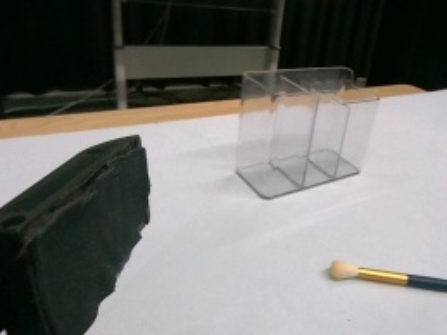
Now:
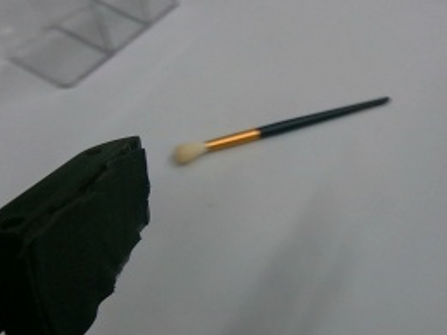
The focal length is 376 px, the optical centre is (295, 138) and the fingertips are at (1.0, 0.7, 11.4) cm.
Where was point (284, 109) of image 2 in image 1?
[434, 270]
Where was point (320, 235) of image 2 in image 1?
out of view
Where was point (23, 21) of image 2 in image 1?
[256, 154]
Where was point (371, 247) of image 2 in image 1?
out of view
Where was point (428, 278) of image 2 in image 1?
out of view
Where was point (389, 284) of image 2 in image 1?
out of view
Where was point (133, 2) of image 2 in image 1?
[328, 163]
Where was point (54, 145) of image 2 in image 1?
[241, 230]
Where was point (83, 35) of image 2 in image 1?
[287, 172]
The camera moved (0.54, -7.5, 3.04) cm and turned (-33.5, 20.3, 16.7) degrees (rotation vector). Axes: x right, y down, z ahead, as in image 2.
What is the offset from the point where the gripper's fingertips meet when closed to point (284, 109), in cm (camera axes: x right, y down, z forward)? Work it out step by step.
Same point in image 1: (434, 270)
Lens distortion: small
With the camera's turn undone = (434, 270) rotated by (33.5, -20.3, -16.7) degrees = (290, 19)
Parallax in y = 19 - 109 = -90 px
Pixels from centre = 19 - 138 = -119 px
Depth = (focal length × move down - pixels from centre × move ahead) / parallax = (376 × (-7.5) - (-119) × 3.04) / (-90) = (-2820 - (-361.76)) / (-90) = -2458.24 / (-90) = 27.3 cm
Right of the camera = (x - centre x) × depth / focal length = (284 - 295) × 27.3 / 376 = -0.8 cm
Down from the camera = (y - centre y) × depth / focal length = (109 - 138) × 27.3 / 376 = -2.1 cm
Offset = (right, down, depth) - fingertips = (-0.8, -2.1, 27.3) - (1.0, 0.7, 11.4) = (-1.8, -2.8, 15.9) cm
Would closing now pinch that exact spot? no
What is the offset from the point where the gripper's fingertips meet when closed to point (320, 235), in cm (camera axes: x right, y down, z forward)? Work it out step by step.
Same point in image 1: out of view, so can't triangulate
Depth by eye ≈ 22.7 cm
Right of the camera = (x - centre x) × depth / focal length = (320 - 295) × 22.7 / 376 = 1.5 cm
Down from the camera = (y - centre y) × depth / focal length = (235 - 138) × 22.7 / 376 = 5.9 cm
Offset = (right, down, depth) - fingertips = (1.5, 5.9, 22.7) - (1.0, 0.7, 11.4) = (0.5, 5.2, 11.3) cm
Would closing now pinch that exact spot? no
